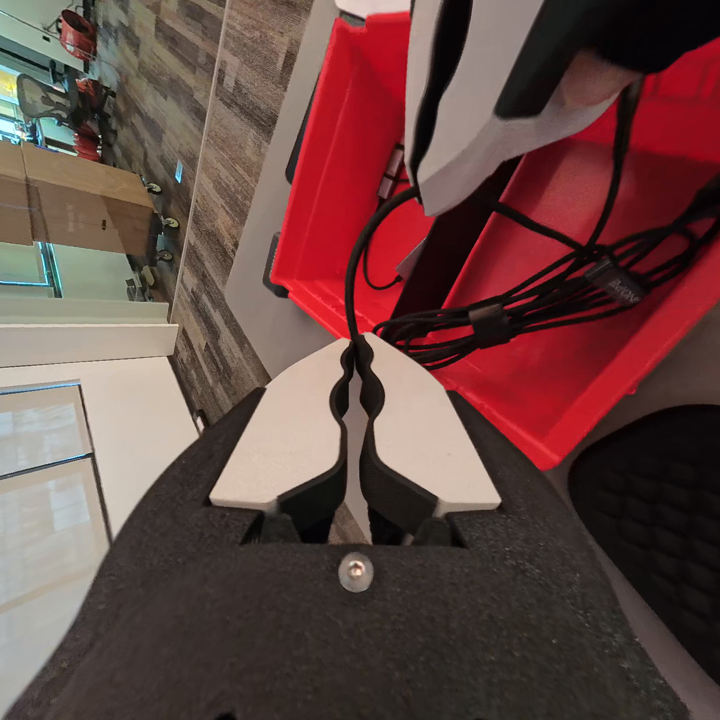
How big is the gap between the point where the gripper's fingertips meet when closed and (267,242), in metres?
0.423

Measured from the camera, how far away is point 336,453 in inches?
2.92

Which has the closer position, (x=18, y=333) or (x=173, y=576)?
(x=173, y=576)

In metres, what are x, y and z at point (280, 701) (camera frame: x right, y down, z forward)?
(-0.010, 0.042, 0.037)

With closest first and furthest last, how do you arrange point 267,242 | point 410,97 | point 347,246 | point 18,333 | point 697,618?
point 410,97
point 697,618
point 347,246
point 267,242
point 18,333

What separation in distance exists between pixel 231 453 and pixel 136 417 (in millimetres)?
3130

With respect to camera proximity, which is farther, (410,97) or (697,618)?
(697,618)

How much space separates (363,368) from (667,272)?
0.196 metres

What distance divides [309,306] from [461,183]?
199 mm

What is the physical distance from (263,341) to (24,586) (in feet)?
7.998

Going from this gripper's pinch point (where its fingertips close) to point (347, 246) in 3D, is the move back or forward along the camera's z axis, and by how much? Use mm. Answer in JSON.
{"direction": "forward", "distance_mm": 206}

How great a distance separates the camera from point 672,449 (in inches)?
7.45

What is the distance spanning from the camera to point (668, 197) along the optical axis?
18.8 centimetres

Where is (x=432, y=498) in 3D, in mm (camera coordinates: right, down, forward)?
(16, 30, 65)

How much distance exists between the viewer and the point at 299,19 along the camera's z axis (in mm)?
1423

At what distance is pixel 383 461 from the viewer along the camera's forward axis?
0.072 metres

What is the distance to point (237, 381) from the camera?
2221 millimetres

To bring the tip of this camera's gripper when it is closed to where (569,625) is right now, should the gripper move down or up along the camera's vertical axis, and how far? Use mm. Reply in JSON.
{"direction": "down", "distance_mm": 47}

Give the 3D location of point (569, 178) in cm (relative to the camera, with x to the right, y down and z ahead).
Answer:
(15.4, -13.4, 22.3)

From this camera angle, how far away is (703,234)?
16.4 cm

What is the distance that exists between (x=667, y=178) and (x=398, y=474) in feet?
0.842

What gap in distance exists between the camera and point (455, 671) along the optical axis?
4.0cm

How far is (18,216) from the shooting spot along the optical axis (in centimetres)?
210.3

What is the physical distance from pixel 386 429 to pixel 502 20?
10.2 centimetres

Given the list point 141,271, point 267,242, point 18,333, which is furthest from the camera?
point 141,271

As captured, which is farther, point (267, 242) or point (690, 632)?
point (267, 242)

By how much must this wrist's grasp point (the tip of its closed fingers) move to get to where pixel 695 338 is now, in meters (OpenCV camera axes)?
(0.211, -0.005, 0.046)
